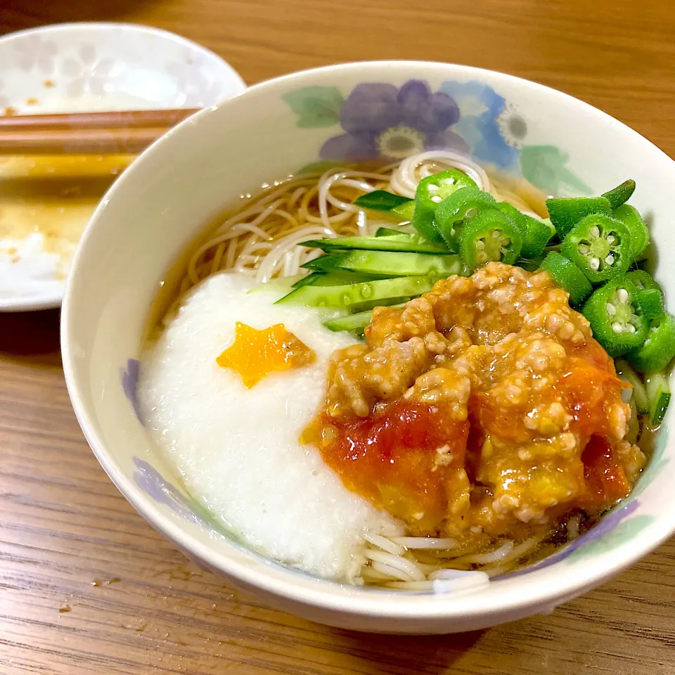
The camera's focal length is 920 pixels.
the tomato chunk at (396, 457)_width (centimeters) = 4
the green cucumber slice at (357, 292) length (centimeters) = 5
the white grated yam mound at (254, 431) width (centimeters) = 6
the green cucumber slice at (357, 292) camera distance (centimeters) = 27
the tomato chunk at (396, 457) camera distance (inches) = 9
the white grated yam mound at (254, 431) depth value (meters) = 0.24
